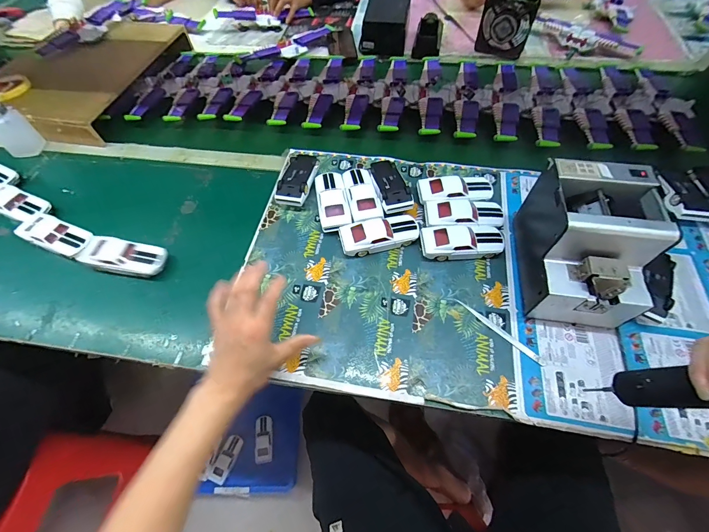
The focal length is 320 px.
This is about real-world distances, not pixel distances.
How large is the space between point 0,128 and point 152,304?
0.520 m

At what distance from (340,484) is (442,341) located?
12.93 inches

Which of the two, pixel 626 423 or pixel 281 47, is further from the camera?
pixel 281 47

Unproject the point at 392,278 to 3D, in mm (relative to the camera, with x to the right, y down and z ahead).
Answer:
(62, 20, 517)

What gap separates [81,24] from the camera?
833 mm

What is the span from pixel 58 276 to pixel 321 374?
0.480 metres

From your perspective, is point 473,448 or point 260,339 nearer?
point 260,339

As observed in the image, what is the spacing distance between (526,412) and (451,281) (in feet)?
0.663

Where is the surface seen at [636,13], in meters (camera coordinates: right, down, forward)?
(0.952, -0.852, 1.086)

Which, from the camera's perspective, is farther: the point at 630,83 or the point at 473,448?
the point at 473,448

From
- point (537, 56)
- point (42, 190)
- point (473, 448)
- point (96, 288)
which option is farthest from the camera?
point (473, 448)

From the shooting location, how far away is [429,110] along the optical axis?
0.706 metres

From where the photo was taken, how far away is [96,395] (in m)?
0.875

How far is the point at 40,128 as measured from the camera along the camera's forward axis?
0.693 meters

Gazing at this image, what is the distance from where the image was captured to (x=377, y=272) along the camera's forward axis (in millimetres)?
523

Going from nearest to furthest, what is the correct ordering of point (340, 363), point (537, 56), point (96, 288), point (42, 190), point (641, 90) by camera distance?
point (340, 363)
point (96, 288)
point (42, 190)
point (641, 90)
point (537, 56)

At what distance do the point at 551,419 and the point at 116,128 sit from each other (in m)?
0.987

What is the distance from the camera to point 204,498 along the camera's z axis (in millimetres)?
987

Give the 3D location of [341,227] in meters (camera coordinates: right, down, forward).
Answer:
(-0.021, -0.065, 0.539)

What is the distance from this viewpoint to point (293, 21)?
1.011 meters

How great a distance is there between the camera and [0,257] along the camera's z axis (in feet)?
1.855

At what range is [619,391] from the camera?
1.035ft

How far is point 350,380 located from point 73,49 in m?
1.063
